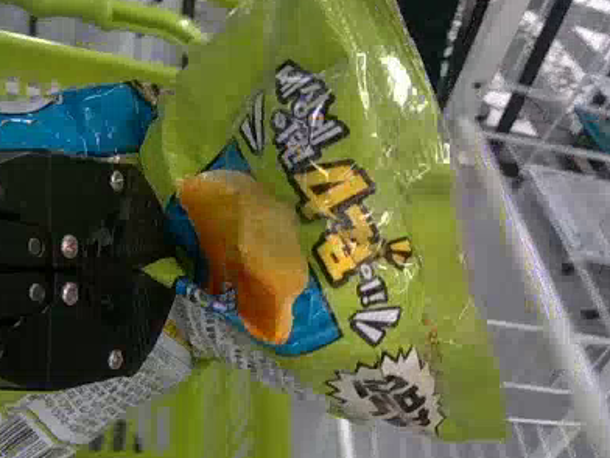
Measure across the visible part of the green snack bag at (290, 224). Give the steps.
Physical size ≈ 7.6 cm
Edges: (183, 253), (452, 181)
Size in pixels = √((452 − 183)² + (253 − 181)²) = 278 px
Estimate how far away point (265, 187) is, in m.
0.158
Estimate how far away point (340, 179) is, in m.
0.151
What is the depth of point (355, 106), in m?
0.147
